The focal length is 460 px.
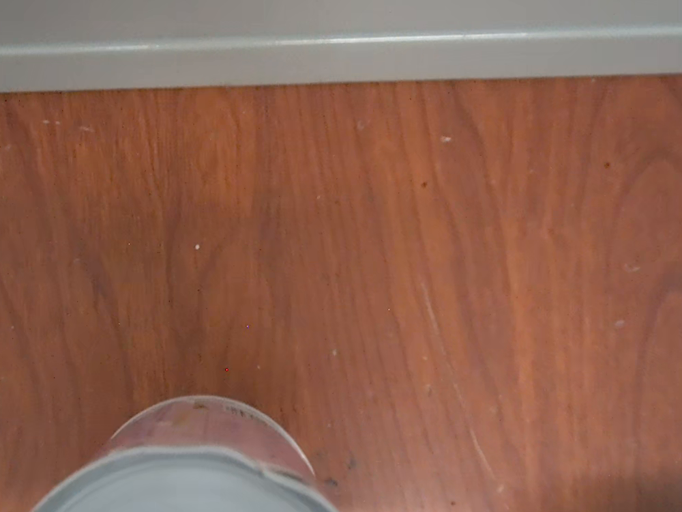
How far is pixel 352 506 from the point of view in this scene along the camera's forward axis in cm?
13.8

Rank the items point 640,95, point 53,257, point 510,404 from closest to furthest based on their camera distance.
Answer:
point 53,257
point 510,404
point 640,95

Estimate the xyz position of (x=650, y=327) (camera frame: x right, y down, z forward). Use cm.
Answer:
(8.8, 2.2, 16.8)

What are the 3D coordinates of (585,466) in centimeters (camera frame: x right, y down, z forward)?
(7.0, 6.0, 15.7)

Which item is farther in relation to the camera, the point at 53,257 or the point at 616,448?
the point at 616,448

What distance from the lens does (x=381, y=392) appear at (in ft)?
0.476

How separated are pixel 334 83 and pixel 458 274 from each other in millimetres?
67

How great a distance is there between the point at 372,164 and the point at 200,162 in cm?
5.3

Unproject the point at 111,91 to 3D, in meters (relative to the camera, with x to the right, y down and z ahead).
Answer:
(-0.072, -0.049, 0.138)

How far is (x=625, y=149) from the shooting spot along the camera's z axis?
0.174 metres

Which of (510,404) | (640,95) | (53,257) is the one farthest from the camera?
(640,95)

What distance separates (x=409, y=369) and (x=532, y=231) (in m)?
0.054

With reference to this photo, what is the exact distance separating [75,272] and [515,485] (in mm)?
147

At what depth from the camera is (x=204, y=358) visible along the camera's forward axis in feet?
0.437

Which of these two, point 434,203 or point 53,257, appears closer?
point 53,257

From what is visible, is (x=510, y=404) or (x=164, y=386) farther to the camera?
(x=510, y=404)

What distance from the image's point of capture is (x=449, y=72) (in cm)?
15.9

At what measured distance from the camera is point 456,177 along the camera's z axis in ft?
0.525

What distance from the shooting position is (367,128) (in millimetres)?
156

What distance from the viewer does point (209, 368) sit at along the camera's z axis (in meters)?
0.133

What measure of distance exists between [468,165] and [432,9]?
0.046 m

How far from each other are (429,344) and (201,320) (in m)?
0.070

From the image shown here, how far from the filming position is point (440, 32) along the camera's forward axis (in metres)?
0.142
